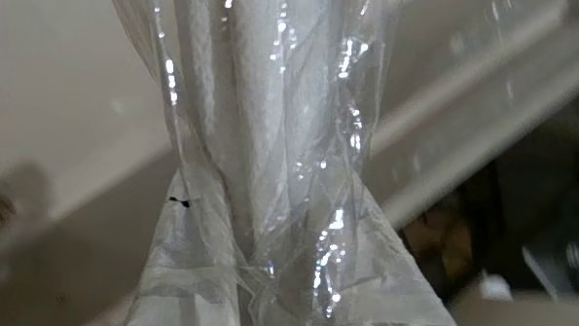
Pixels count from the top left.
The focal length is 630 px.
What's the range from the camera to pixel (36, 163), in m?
0.489 metres
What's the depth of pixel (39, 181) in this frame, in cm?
49.5 centimetres
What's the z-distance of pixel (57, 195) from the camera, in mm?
506 millimetres
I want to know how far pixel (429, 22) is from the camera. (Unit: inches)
23.4 inches
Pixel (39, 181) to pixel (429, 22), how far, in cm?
36.6 centimetres
